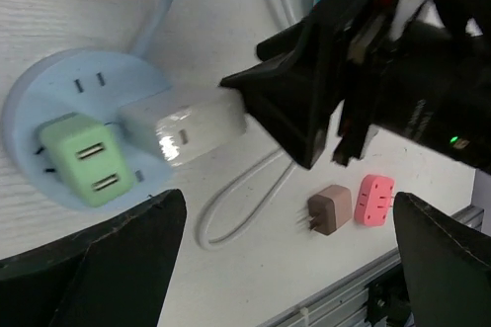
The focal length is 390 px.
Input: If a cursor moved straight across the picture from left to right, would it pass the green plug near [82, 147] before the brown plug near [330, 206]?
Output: Yes.
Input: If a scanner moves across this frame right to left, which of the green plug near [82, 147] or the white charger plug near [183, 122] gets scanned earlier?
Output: The white charger plug.
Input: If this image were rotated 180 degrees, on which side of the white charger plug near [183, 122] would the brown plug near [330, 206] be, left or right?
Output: Left.
